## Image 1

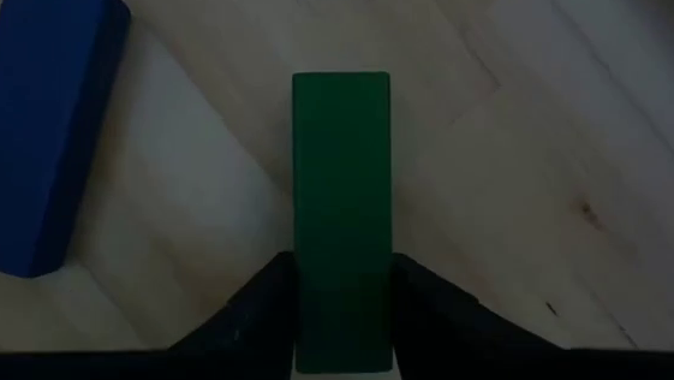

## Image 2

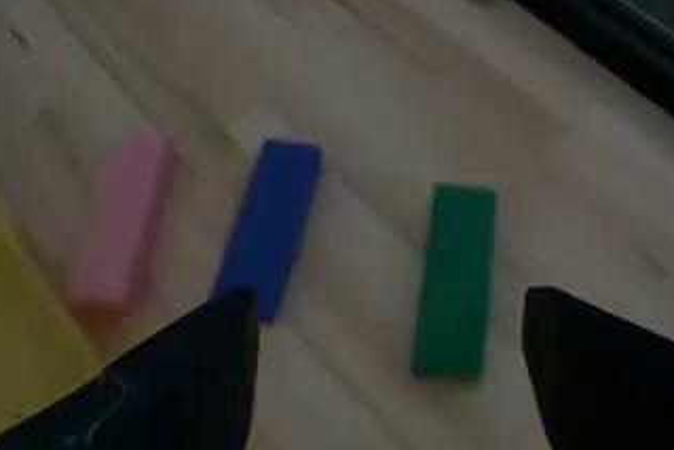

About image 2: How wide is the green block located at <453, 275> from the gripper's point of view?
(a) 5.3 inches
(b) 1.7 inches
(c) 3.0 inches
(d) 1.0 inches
d

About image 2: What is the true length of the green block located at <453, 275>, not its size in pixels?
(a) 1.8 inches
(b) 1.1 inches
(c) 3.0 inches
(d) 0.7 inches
c

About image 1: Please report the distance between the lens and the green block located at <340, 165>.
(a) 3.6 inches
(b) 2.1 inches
a

